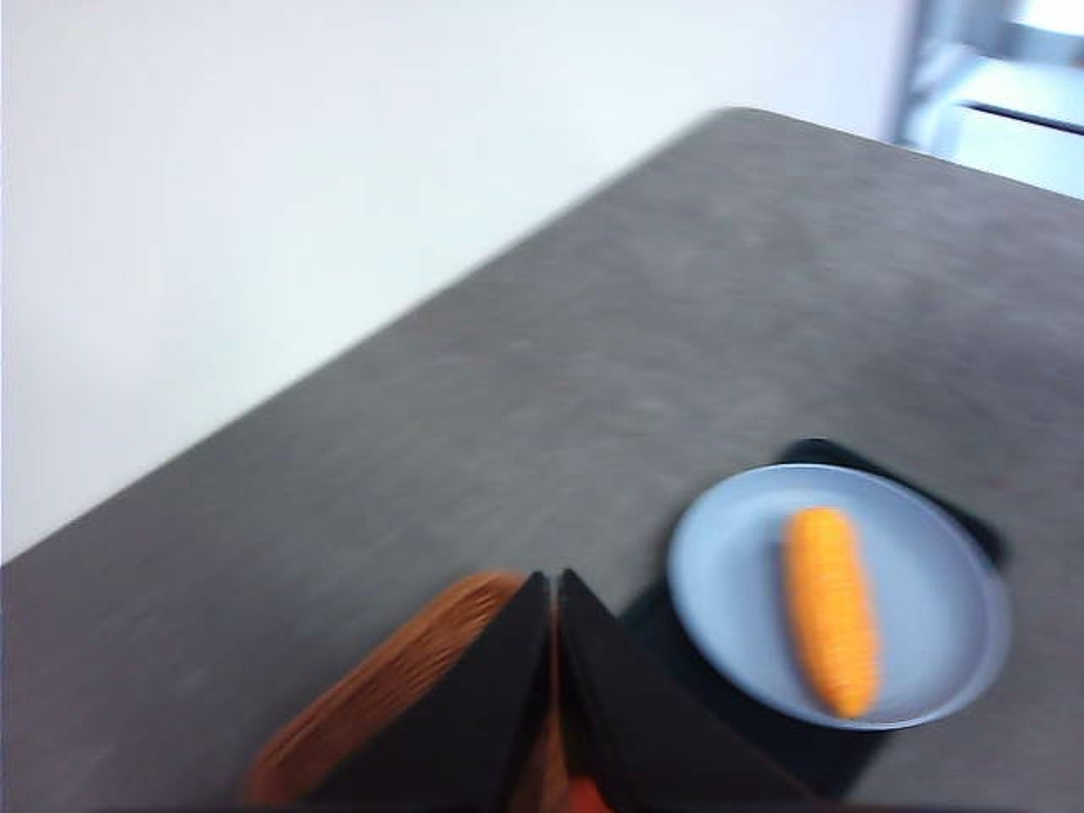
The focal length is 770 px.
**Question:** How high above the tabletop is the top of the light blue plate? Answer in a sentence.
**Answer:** Measured up from the tabletop, the highest point of the light blue plate is at 2.9cm.

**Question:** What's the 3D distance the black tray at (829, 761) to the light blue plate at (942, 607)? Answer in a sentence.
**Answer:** The vector from the black tray at (829, 761) to the light blue plate at (942, 607) has a length of 13.8cm.

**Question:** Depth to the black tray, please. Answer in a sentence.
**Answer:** The scene depth at the black tray is 45.4cm.

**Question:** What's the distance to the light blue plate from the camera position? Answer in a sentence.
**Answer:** The range from the camera to the light blue plate is 51.6cm.

